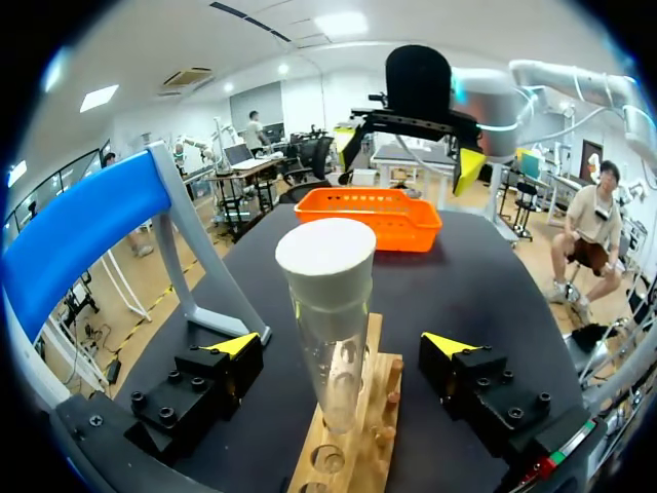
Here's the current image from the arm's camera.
Prompt: What's the z-distance of the spot at [437, 364] from the camera (inches)?
Response: 3.4

Prompt: From this vantage point, how far off is the spot at [194, 297] (inches)?
Response: 13.6

Prompt: What's the distance to the spot at [296, 370] from the camera position (inches)?
Response: 9.3

